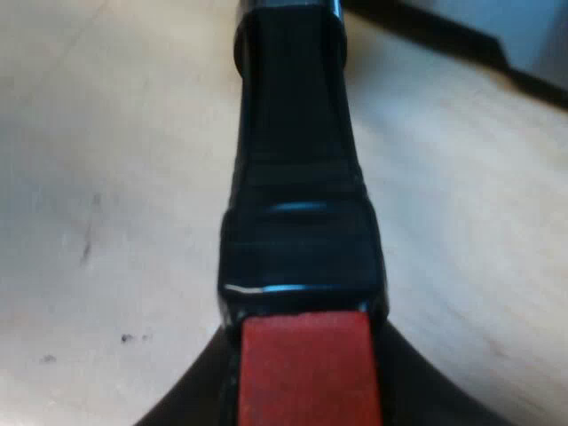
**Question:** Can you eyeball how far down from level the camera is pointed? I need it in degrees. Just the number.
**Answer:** 65

